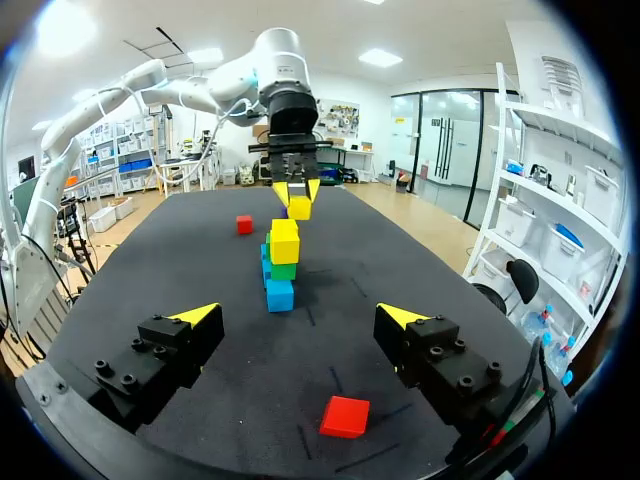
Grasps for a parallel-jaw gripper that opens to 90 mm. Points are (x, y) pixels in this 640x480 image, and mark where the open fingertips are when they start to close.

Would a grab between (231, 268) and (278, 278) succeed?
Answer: No

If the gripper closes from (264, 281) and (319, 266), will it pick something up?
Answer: No

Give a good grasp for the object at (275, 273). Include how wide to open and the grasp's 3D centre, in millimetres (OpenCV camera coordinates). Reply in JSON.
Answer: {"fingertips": [[262, 255], [305, 254]], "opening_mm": 51, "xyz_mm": [-27, 26, 253]}

